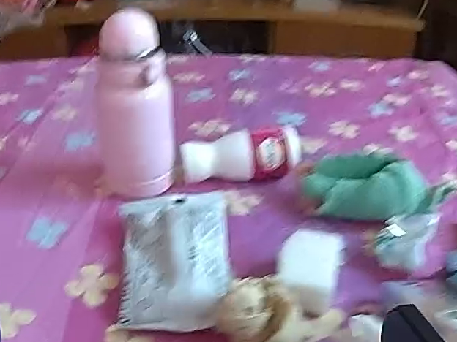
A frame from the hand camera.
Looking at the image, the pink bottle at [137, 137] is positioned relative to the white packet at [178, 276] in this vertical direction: up.
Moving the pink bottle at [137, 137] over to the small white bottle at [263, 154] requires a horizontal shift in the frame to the right.
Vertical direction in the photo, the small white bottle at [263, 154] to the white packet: down.
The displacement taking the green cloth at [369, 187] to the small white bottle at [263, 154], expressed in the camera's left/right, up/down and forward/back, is 85mm to the left, 30mm up and 50mm forward.
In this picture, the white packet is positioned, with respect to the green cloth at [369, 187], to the left.
